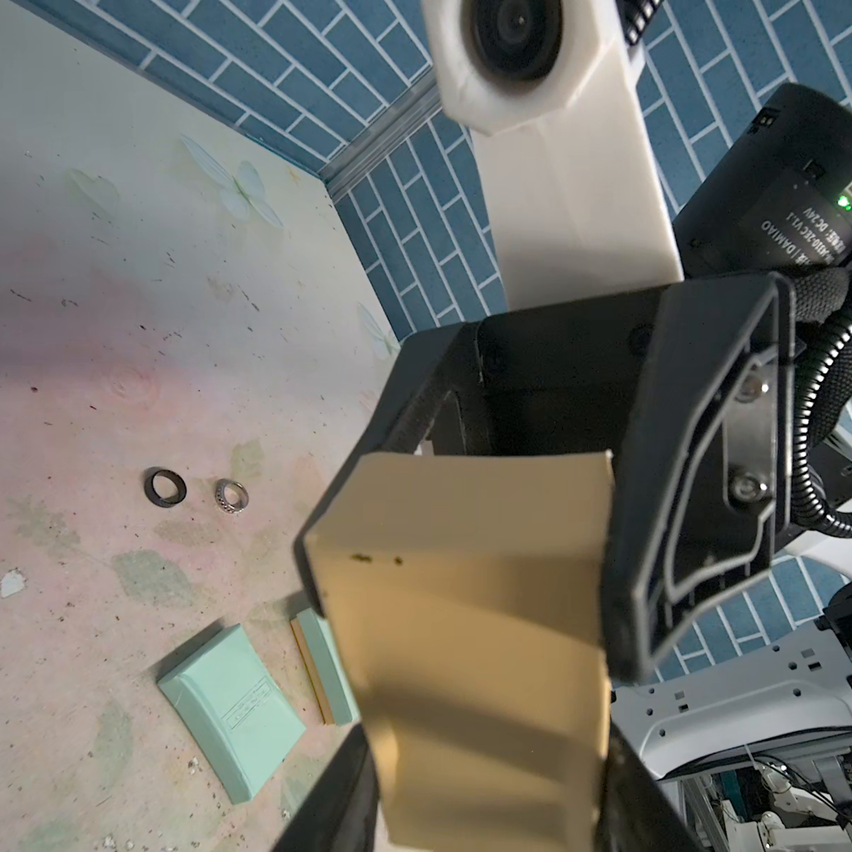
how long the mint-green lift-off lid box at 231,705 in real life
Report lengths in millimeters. 83 mm.
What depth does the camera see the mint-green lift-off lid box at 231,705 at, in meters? 0.279 m, roughly.
